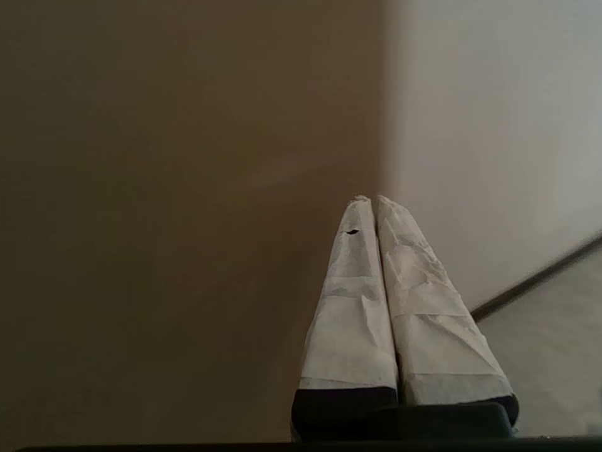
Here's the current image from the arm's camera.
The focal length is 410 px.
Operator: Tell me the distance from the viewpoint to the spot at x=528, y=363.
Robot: 0.740 m
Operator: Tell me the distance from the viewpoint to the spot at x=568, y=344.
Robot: 0.757 m
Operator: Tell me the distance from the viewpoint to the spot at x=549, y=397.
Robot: 0.694 m
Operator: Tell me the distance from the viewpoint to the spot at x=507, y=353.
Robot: 0.759 m
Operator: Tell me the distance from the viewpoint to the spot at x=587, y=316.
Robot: 0.791 m
